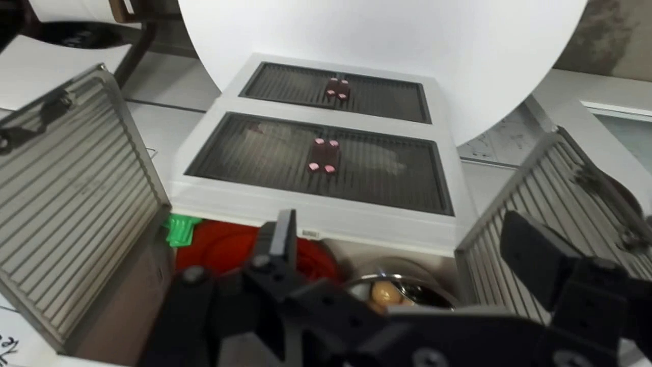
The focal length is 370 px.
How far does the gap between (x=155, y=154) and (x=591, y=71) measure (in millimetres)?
1738

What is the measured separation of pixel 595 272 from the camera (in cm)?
11.3

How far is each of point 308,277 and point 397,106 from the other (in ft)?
1.402

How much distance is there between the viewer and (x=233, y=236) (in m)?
0.531

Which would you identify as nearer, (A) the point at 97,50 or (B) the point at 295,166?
(B) the point at 295,166

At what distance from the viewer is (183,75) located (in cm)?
140.2

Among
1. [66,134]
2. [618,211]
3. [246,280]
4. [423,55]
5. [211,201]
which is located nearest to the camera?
[246,280]

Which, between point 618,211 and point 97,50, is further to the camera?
point 97,50

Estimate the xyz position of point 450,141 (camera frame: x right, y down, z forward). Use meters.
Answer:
(0.224, -0.075, 0.673)

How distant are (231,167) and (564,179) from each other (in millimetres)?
419

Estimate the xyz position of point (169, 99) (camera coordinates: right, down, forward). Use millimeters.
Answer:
(-527, -285, 1259)

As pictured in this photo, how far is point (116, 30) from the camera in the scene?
126.2 cm

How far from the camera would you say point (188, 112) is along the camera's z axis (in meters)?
1.207

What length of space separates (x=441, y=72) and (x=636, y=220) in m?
0.723

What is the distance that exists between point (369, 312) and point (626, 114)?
1.719 meters

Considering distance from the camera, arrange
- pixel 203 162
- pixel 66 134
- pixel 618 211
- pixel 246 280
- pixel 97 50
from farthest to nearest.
pixel 97 50 → pixel 203 162 → pixel 66 134 → pixel 618 211 → pixel 246 280

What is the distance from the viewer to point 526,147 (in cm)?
130.3

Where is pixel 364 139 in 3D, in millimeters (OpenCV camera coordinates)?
(68, -79, 662)

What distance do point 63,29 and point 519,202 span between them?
4.951 ft

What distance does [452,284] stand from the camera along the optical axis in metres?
0.504

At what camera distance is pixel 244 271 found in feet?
0.369

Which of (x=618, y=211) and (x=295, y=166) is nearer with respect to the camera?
(x=618, y=211)

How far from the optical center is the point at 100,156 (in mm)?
374
